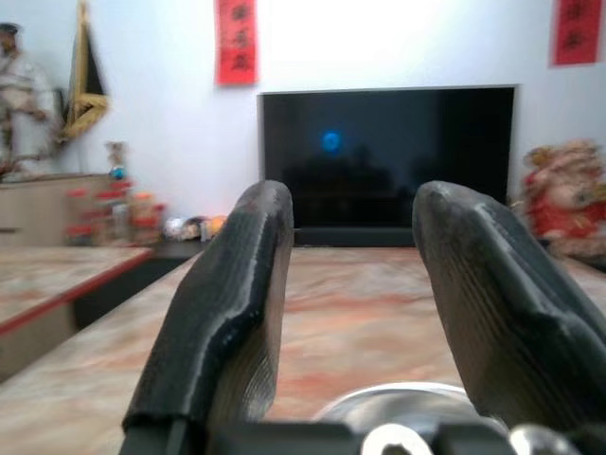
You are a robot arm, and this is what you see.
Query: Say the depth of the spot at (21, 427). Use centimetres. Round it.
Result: Estimated at 33 cm.
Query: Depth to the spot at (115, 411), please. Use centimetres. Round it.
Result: 35 cm from the camera.
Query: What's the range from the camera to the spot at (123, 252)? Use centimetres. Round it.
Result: 97 cm.
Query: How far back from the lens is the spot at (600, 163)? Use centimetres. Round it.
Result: Roughly 137 cm from the viewpoint.
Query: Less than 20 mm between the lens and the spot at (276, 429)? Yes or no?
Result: No.
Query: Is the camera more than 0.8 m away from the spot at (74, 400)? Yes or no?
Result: No.
